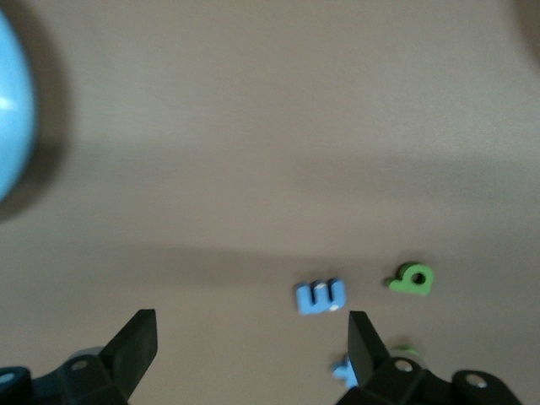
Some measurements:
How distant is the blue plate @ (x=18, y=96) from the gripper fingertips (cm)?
21.5
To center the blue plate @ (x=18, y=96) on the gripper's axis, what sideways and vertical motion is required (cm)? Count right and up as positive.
(-15.9, 13.0)
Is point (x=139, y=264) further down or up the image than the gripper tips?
up
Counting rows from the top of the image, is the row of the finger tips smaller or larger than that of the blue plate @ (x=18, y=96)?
larger
